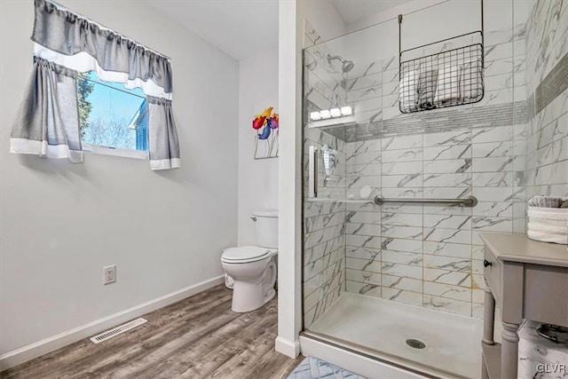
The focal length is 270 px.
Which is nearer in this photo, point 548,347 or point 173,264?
point 548,347

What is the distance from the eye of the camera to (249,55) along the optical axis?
279 cm

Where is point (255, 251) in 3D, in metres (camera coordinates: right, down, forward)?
(-0.23, 0.50, 2.15)

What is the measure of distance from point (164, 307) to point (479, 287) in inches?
90.1

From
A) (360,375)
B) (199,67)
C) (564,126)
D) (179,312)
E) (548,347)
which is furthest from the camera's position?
(199,67)

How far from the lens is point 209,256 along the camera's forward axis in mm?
2549

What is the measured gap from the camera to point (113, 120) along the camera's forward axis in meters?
1.90

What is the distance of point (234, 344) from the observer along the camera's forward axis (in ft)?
5.29

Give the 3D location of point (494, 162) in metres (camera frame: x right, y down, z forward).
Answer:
(1.38, -0.17, 1.75)

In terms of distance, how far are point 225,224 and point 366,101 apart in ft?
5.72

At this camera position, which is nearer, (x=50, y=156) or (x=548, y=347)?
(x=548, y=347)

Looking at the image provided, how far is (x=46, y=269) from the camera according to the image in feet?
5.00

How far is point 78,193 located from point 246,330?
1379 millimetres

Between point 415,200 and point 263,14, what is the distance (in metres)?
1.90

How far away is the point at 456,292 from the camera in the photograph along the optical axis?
1.85 meters

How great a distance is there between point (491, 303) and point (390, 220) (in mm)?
935

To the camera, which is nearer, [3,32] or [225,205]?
[3,32]

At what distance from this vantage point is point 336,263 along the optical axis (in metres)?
2.08

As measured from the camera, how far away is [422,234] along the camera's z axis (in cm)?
198

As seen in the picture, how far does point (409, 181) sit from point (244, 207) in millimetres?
1620

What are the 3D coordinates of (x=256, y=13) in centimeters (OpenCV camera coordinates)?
(-22, -142, 217)

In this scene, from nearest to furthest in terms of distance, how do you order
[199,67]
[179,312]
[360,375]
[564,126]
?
[564,126]
[360,375]
[179,312]
[199,67]

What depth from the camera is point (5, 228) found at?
4.54 feet
